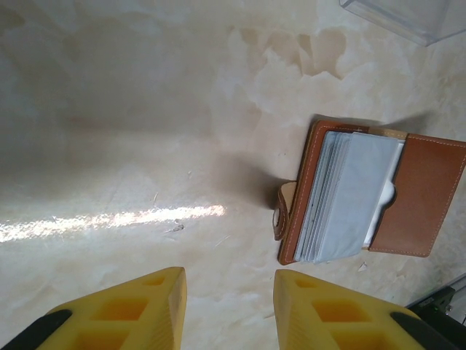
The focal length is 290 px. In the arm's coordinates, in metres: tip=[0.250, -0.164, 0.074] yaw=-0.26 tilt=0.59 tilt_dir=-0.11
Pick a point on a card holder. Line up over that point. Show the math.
Card holder: pixel (364, 192)
Where the gripper would land: (160, 208)
Gap right in the picture ≈ 0.146 m
Gap up in the picture ≈ -0.019 m (measured parallel to the ground, though from here the point appears above the landing spot)
Picture right, in the arm's axes = (cos(yaw), sin(yaw)) = (cos(-0.26), sin(-0.26)) = (0.966, -0.257)
Picture up, in the arm's axes = (-sin(yaw), cos(yaw)) = (0.257, 0.966)
Move = gap right × picture right + gap up × picture up = 0.146 × (0.966, -0.257) + (-0.019) × (0.257, 0.966) = (0.136, -0.056) m
Target = tip + move = (0.250, -0.164) + (0.136, -0.056) = (0.386, -0.220) m
Distance to move = √(0.136² + (-0.056)²) = 0.147 m
Already lined up (within 0.02 m)? 0.147 ≥ 0.02, so no
